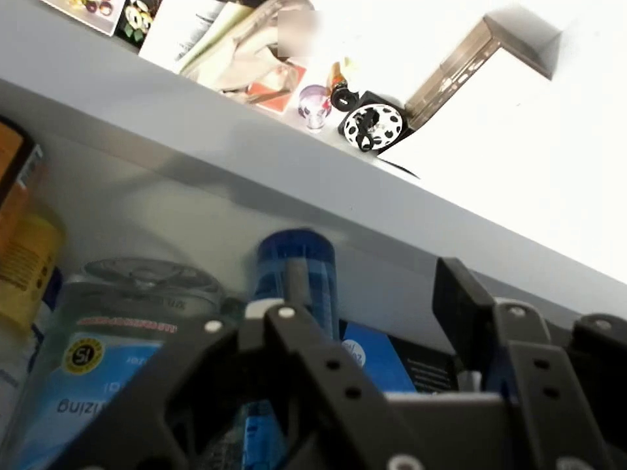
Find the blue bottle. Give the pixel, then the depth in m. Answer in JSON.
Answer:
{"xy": [322, 277], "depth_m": 0.272}

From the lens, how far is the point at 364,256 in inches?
11.79

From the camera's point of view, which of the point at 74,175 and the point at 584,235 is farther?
the point at 584,235

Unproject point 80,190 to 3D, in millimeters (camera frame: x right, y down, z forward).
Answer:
(-123, -23, 244)

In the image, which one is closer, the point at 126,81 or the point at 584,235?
the point at 126,81

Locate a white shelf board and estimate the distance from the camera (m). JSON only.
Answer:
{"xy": [253, 162], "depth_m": 0.254}

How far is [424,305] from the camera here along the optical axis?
34.5 cm

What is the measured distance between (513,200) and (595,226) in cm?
14.1

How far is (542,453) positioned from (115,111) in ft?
0.700

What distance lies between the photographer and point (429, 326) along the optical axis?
0.367 meters

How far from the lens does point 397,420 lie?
0.259 ft

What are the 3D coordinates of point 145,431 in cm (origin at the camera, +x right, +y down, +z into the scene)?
(-3.0, 3.5, 8.3)

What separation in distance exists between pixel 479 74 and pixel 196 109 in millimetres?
640

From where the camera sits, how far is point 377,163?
928mm

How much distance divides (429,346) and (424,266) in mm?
112

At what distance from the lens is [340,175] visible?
0.290 meters

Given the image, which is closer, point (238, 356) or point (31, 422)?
point (238, 356)

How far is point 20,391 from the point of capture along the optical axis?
0.262 meters

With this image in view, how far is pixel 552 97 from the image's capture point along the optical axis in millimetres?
796
